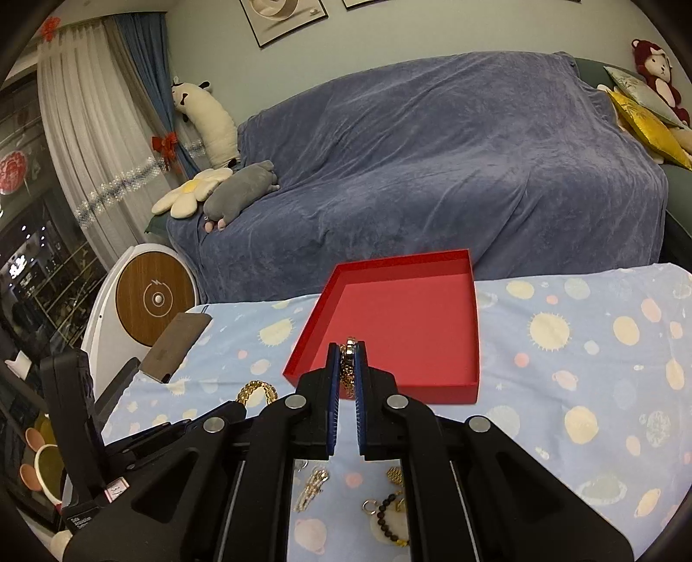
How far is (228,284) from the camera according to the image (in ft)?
3.85

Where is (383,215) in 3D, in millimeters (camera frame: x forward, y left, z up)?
(813, -118, 205)

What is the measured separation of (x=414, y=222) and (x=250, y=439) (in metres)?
0.79

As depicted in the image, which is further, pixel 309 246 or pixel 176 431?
pixel 309 246

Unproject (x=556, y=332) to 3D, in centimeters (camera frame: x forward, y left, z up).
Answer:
(27.2, -28.4, -7.0)

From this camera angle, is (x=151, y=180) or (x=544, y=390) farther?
(x=151, y=180)

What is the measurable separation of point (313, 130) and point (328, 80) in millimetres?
361

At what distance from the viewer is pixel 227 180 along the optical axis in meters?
1.17

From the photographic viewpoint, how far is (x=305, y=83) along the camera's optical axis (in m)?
1.25

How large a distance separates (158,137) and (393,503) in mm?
2031

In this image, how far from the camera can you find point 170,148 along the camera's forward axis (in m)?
1.28

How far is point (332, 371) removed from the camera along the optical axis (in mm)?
102

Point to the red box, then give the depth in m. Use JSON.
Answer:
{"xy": [410, 320], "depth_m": 0.388}

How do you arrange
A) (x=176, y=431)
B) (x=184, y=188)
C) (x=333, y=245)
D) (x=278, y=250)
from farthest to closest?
(x=184, y=188) → (x=278, y=250) → (x=333, y=245) → (x=176, y=431)

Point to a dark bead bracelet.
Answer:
(389, 514)

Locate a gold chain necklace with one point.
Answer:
(348, 367)

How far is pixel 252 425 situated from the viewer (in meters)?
0.07

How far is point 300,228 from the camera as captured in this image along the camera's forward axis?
0.94 meters

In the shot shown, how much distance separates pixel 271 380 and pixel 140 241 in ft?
4.82

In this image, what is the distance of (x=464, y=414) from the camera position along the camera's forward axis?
250 mm

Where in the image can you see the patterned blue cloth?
(584, 346)
